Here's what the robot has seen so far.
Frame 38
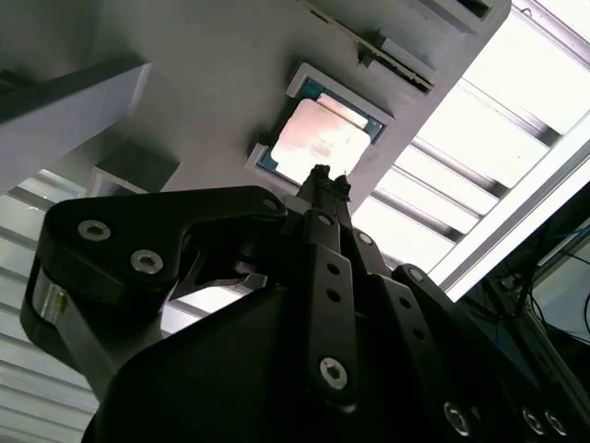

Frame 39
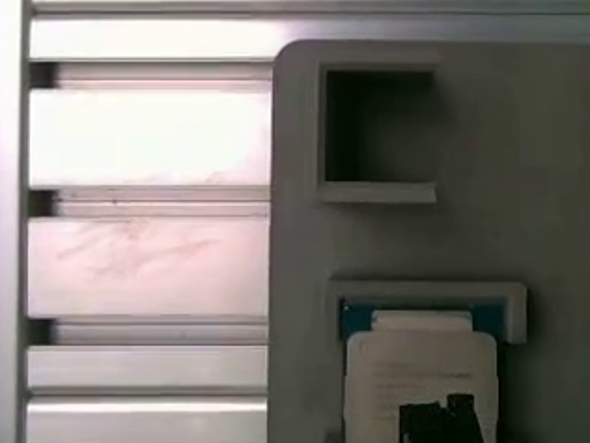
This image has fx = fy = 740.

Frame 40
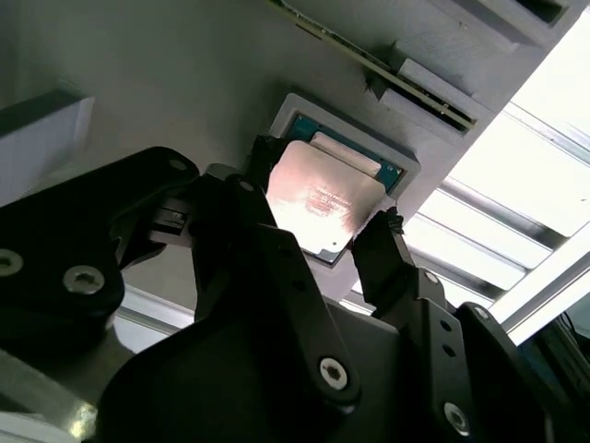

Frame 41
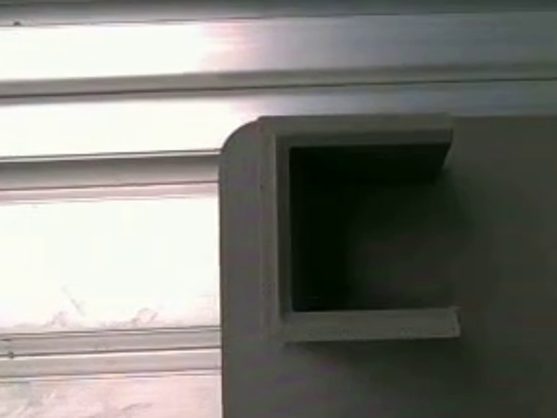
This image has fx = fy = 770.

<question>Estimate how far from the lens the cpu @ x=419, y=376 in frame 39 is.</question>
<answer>Approximately 21.0 cm.</answer>
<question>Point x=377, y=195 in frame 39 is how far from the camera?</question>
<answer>Approximately 18.4 cm.</answer>
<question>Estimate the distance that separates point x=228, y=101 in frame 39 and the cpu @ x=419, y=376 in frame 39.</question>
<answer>Approximately 10.0 cm.</answer>
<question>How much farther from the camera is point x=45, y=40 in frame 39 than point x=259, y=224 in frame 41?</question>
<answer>6.9 cm.</answer>
